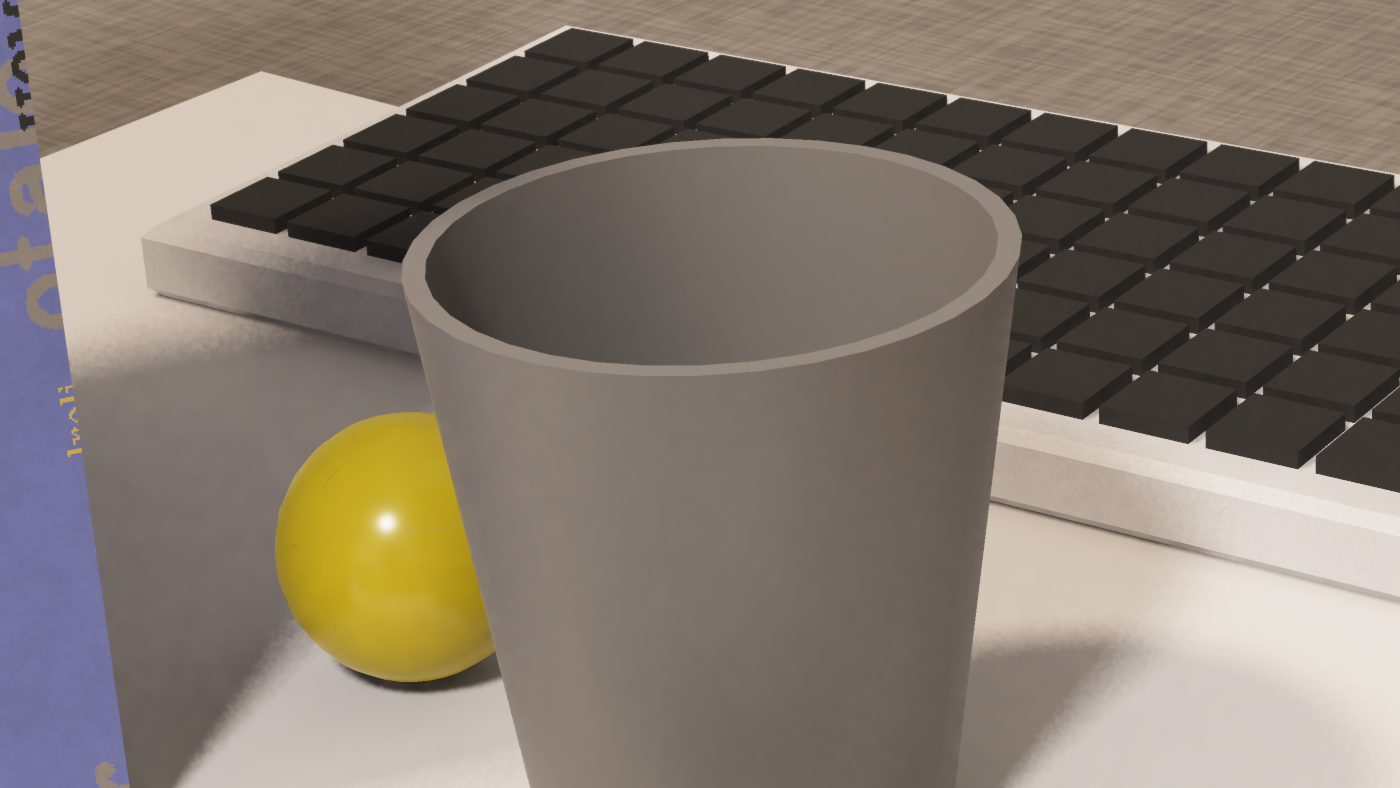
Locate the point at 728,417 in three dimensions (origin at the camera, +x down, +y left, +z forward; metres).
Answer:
(0.003, -0.003, 0.442)

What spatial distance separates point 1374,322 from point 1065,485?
6.5 cm

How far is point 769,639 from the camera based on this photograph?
0.459 meters

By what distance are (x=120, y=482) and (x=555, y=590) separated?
0.179m

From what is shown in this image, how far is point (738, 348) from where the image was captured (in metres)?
0.516

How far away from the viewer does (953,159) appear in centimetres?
69.2

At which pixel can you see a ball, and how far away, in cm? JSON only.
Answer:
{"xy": [382, 553], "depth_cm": 53.1}

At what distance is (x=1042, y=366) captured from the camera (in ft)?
1.980

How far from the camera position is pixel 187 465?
2.064 ft

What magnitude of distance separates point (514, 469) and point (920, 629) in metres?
0.056

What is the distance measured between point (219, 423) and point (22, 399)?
156mm

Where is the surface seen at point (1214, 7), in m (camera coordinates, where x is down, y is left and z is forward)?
(-0.085, -0.113, 0.814)

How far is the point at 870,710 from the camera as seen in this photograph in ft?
1.546

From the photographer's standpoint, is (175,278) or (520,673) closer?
(520,673)

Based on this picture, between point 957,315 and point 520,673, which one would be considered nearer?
point 957,315

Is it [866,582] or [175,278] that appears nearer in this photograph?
[866,582]

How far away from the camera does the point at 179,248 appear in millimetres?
688

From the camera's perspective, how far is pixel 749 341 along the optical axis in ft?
1.690
